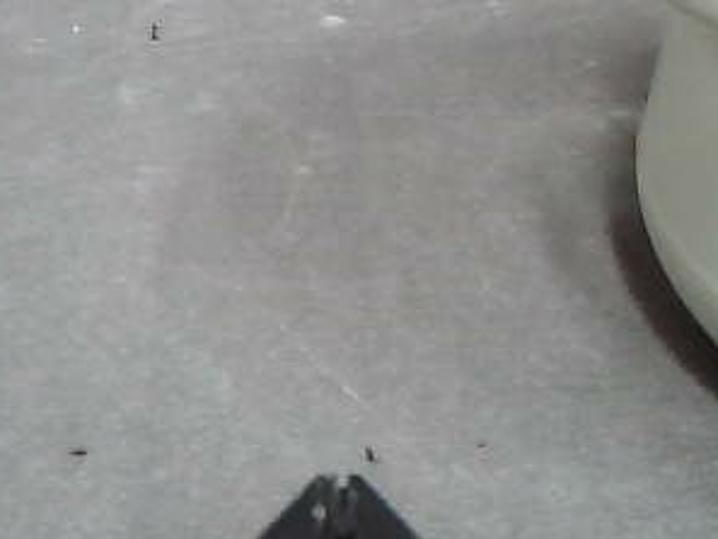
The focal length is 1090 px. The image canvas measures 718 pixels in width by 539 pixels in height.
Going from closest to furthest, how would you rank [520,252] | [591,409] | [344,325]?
[591,409] < [344,325] < [520,252]

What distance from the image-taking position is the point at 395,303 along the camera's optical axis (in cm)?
32.1

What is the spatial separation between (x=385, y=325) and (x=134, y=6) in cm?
24.1

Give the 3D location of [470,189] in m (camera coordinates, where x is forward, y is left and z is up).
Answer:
(0.372, -0.038, 0.027)

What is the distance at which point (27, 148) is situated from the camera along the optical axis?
384 mm

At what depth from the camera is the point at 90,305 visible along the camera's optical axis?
315mm

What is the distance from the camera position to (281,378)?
0.965 feet

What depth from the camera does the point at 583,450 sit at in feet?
0.904

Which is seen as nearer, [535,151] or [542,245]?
[542,245]

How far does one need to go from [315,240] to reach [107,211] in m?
0.069

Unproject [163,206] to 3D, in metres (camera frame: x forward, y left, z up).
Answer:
(0.358, 0.064, 0.021)

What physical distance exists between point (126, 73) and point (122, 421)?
19.6 centimetres

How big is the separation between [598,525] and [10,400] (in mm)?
151

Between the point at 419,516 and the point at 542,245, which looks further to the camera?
the point at 542,245

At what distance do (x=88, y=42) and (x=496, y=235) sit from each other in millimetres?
205

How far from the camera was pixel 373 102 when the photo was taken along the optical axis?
1.377ft

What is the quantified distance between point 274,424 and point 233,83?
0.190 metres

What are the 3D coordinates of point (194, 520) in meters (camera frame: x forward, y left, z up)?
(0.253, 0.038, -0.059)

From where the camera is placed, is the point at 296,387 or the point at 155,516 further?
the point at 296,387

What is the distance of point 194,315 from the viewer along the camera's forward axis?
0.314 meters

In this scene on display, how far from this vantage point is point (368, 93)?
16.74 inches

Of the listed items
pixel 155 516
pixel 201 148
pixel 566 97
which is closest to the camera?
pixel 155 516

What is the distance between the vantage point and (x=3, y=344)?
30.1 cm
